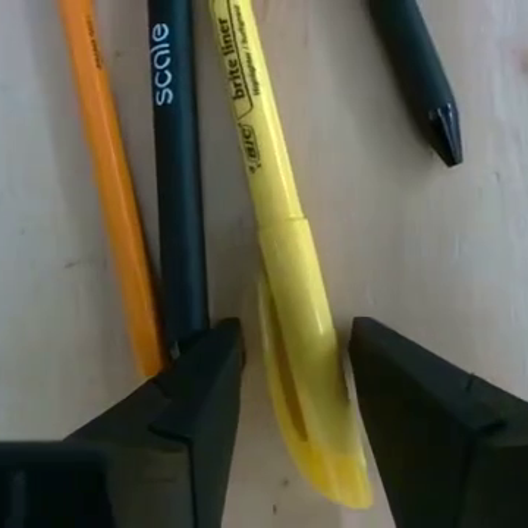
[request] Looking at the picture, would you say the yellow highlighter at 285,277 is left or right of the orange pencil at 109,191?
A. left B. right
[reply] B. right
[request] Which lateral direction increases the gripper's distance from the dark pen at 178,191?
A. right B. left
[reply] A. right
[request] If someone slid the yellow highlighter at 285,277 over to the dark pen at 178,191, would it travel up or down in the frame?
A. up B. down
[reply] A. up
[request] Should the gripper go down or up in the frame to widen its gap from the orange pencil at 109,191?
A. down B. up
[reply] A. down
